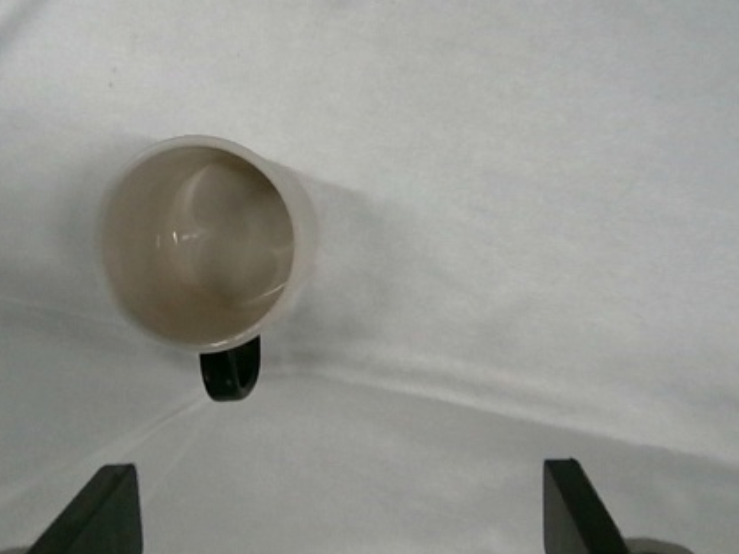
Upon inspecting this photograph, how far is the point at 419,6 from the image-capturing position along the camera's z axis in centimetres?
36.2

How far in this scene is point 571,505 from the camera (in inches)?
5.11

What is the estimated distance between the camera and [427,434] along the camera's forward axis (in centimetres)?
39.2

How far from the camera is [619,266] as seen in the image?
0.375 metres

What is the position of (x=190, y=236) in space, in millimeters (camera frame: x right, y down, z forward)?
(-99, -23, 382)

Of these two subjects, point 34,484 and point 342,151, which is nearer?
point 342,151

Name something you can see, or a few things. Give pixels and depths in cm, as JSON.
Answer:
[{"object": "mug", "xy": [204, 239], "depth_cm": 38.2}]

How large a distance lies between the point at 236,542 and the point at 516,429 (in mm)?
173

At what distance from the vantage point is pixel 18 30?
14.75 inches

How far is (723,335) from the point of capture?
0.376 meters

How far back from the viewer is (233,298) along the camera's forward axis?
385 mm

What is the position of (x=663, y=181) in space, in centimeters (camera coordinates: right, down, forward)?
(16.1, -5.3, 36.8)

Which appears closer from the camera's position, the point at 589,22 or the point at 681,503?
the point at 589,22

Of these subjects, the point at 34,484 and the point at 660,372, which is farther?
the point at 34,484

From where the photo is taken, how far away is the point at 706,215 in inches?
14.51

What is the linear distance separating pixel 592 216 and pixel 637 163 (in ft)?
0.124

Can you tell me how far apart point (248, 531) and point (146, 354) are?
117mm

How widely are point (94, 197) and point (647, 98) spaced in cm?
31.0
